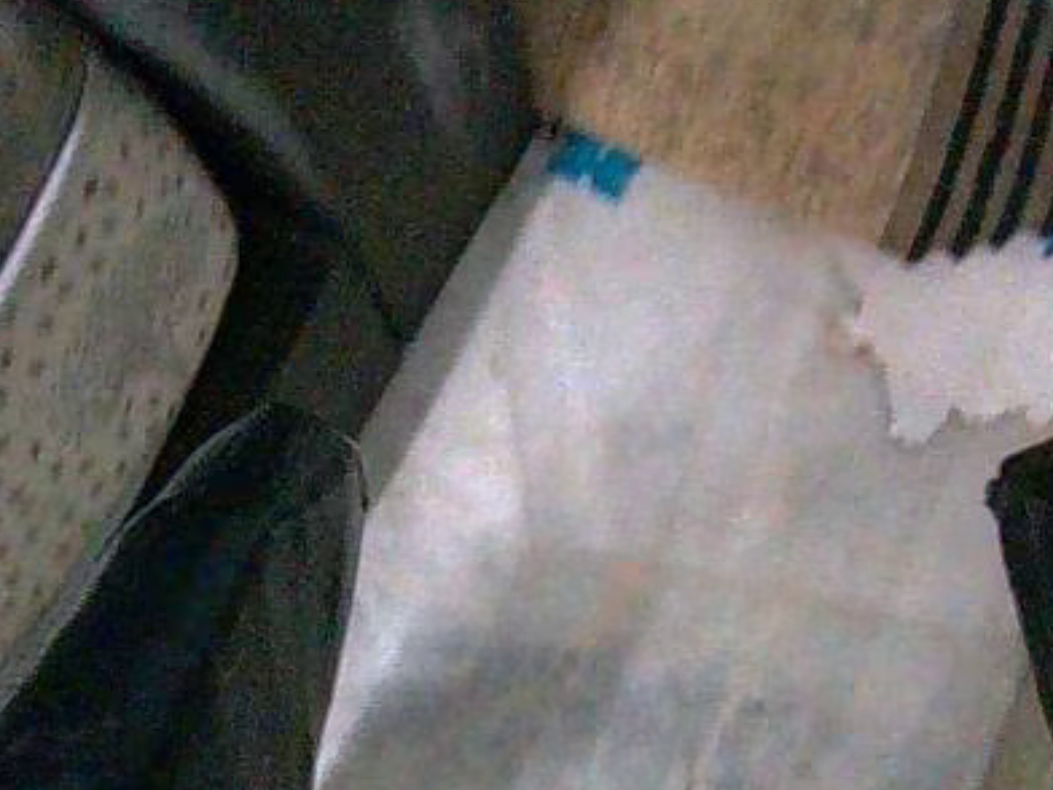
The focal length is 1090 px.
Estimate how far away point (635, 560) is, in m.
0.721
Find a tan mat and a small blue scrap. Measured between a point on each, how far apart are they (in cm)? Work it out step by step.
Tan mat: pixel (769, 55), depth ≈ 72.3 cm
Small blue scrap: pixel (589, 159), depth ≈ 78.2 cm
Offset in the image plane ≈ 13.2 cm
Depth offset = 78.2 - 72.3 = 5.9 cm
Straight-line distance = √(offset in the image plane² + depth offset²) = √(13.2² + 5.9²) = 14.5 cm
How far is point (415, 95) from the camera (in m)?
0.576
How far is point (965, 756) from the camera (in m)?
0.683
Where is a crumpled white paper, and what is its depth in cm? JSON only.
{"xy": [1003, 310], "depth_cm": 74.7}
